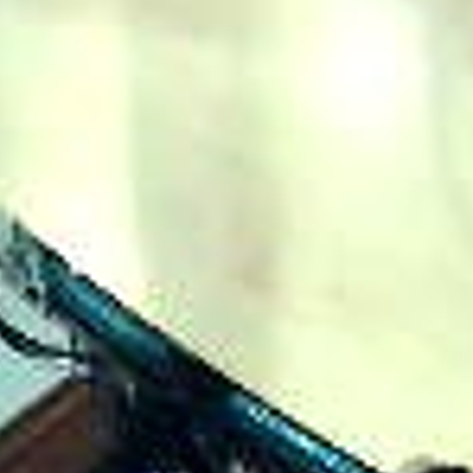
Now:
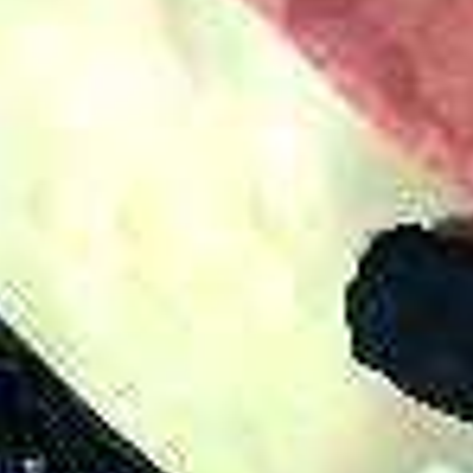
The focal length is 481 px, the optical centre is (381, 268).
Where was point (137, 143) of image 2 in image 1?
[346, 228]
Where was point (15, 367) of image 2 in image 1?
[182, 392]
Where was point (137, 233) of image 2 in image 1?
[348, 288]
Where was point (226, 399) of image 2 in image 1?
[423, 397]
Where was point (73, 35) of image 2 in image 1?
[276, 151]
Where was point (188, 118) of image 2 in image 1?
[389, 211]
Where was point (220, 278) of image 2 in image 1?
[419, 314]
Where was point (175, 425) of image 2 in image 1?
[376, 421]
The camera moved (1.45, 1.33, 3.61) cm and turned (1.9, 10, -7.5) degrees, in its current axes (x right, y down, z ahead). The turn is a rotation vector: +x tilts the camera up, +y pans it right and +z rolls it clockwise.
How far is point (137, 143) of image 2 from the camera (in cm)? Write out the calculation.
Same point in image 1: (346, 228)
Lens distortion: too large to triangulate
Depth by eye: about 7.5 cm
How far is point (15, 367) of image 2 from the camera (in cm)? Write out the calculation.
Same point in image 1: (182, 392)
Lens distortion: too large to triangulate
Depth by eye: about 21.3 cm
